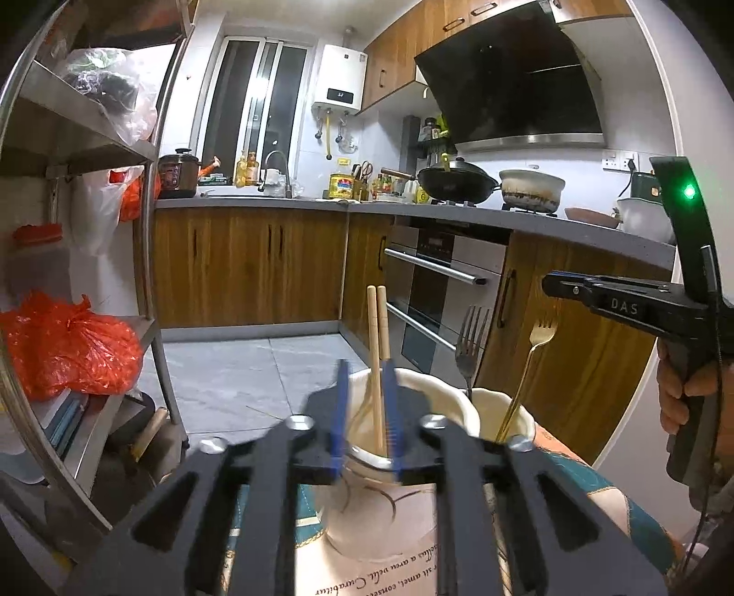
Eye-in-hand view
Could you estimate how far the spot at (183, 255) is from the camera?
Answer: About 122.6 centimetres from the camera.
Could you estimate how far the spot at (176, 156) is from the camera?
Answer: About 113.9 centimetres from the camera.
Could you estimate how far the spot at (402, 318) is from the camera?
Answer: About 101.9 centimetres from the camera.
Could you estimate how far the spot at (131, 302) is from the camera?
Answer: About 110.0 centimetres from the camera.
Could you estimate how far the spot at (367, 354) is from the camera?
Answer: About 140.5 centimetres from the camera.
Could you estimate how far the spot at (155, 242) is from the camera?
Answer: About 113.8 centimetres from the camera.
